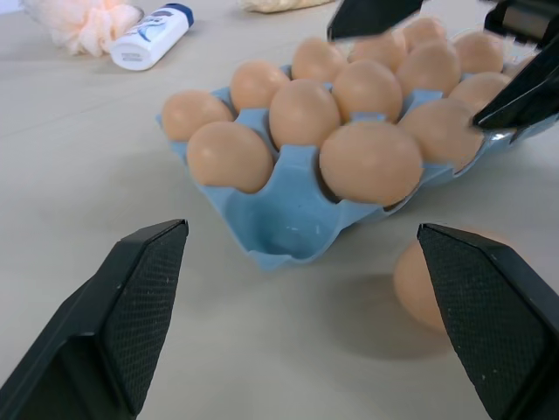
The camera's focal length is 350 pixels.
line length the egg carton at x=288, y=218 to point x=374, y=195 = 0.043 m.
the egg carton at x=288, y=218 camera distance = 0.171 m.
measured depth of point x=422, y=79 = 0.212 m.
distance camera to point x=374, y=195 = 0.152 m.
